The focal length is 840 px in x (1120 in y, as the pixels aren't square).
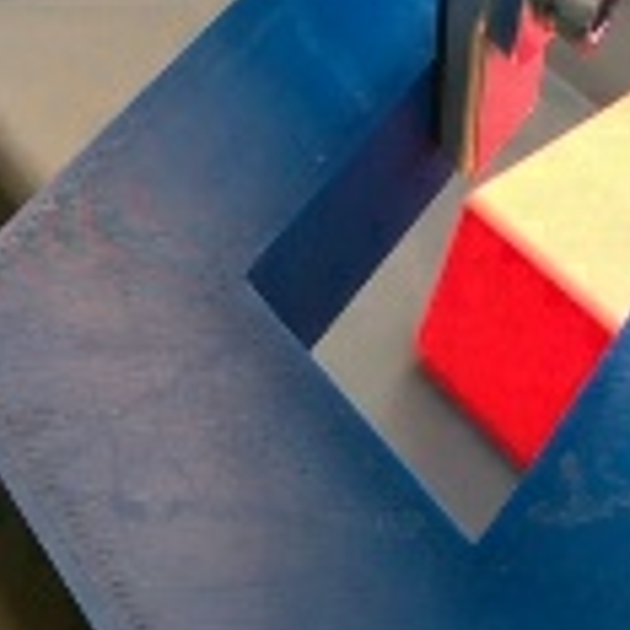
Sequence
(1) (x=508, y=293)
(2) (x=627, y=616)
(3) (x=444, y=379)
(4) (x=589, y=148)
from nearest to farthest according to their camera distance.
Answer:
(2) (x=627, y=616) → (1) (x=508, y=293) → (3) (x=444, y=379) → (4) (x=589, y=148)

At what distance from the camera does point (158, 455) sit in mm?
150

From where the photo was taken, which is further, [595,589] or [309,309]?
[309,309]

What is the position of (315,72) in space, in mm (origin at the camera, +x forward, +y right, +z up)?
(178, 0, 39)

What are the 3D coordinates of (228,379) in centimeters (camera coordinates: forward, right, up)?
(15.4, -1.5, -0.8)

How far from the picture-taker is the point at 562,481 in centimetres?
14.1

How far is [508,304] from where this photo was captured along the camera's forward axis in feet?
0.884

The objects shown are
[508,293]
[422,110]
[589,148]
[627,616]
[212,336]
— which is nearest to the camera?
[627,616]

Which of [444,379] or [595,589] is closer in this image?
[595,589]

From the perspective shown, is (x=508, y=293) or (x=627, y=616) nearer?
(x=627, y=616)

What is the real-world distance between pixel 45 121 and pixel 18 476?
7.34 inches

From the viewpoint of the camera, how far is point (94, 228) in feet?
0.552

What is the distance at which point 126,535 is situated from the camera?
0.146m

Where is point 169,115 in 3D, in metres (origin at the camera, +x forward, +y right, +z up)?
(0.177, -0.030, 0.032)

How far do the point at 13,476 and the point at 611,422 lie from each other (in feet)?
0.341

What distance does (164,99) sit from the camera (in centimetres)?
17.9

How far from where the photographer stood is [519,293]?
0.266 metres

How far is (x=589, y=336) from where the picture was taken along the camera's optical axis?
255mm

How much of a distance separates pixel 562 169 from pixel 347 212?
0.520ft

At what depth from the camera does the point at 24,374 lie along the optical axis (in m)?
0.158

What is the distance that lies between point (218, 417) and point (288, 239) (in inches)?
1.23

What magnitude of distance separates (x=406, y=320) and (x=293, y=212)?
15.4 centimetres

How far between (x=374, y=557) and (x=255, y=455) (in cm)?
2.5
